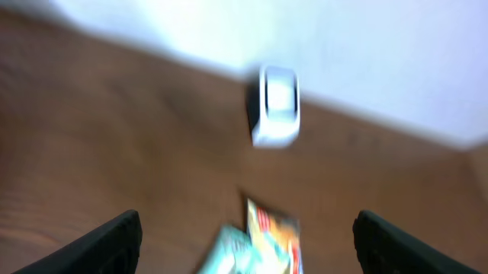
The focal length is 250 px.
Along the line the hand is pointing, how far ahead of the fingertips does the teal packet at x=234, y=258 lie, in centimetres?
17 cm
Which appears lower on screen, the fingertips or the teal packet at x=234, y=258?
the teal packet at x=234, y=258
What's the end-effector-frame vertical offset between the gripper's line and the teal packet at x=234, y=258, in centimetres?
24 cm down
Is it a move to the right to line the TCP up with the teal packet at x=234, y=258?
no
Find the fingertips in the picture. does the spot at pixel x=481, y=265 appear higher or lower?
lower
